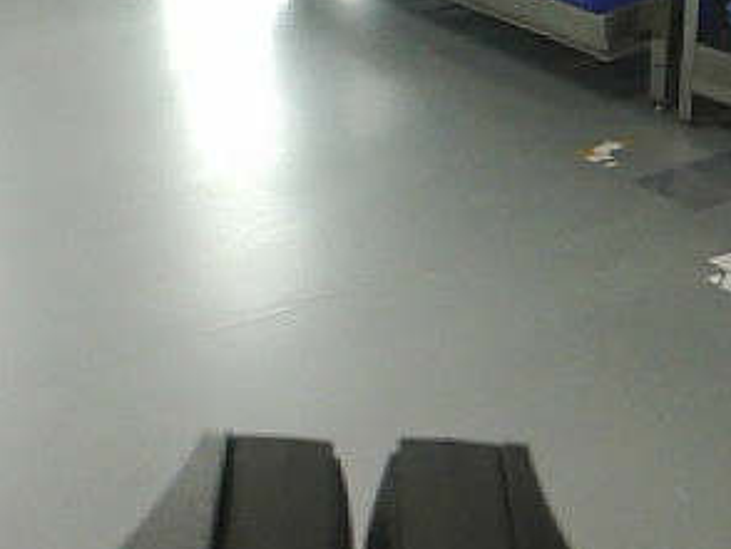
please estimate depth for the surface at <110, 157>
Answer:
Approx. 2.60 m.
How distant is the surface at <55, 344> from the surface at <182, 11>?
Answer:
Approx. 1.91 m.
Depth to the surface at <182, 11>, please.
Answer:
Approx. 3.61 m.
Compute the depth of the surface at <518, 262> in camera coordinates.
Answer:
Approx. 2.08 m.
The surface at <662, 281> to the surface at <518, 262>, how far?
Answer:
Approx. 0.24 m.
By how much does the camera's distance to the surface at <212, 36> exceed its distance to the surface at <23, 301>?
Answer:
Approx. 1.30 m.
